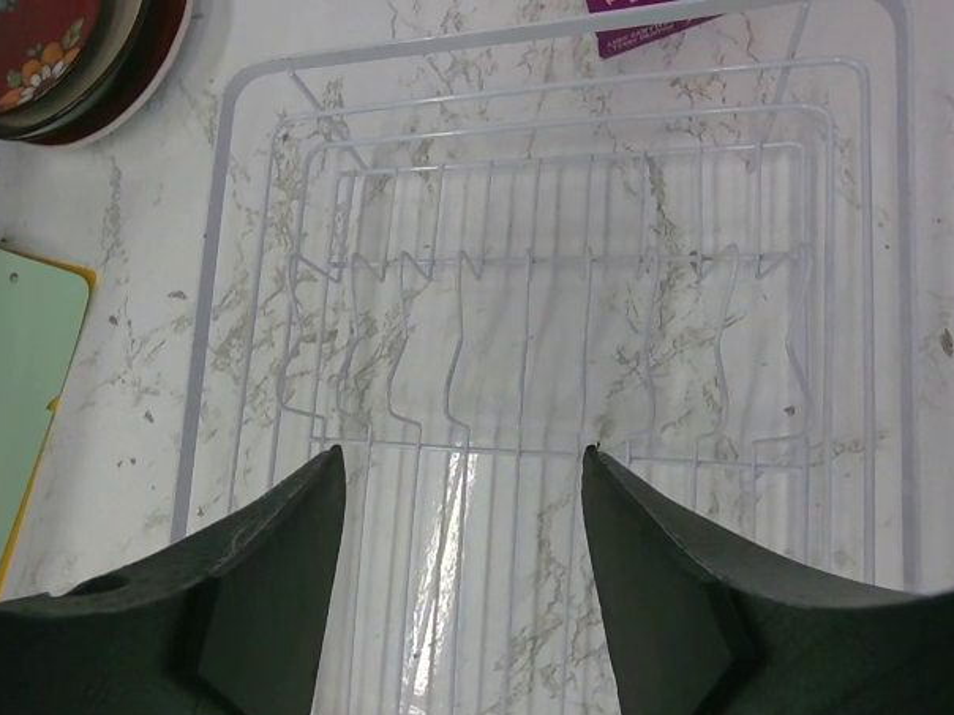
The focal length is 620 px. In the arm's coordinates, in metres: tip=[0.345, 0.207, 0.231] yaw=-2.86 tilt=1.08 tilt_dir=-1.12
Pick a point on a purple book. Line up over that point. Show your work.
Purple book: pixel (616, 46)
Where the gripper would land: (580, 483)
Offset right in the picture: about 0.036 m
Offset up in the picture: about 0.260 m
Picture right, in the arm's axes = (cos(yaw), sin(yaw)) = (cos(-2.86), sin(-2.86)) = (-0.961, -0.278)
Picture up, in the arm's axes = (-sin(yaw), cos(yaw)) = (0.278, -0.961)
Move = offset right * picture right + offset up * picture up = 0.036 * (-0.961, -0.278) + 0.260 * (0.278, -0.961) = (0.038, -0.260) m
Target = tip + move = (0.345, 0.207) + (0.038, -0.260) = (0.383, -0.053) m
Distance to move = sqrt(0.038^2 + (-0.260)^2) = 0.263 m
Lined up already (within 0.02 m)? 0.263 >= 0.02, so no
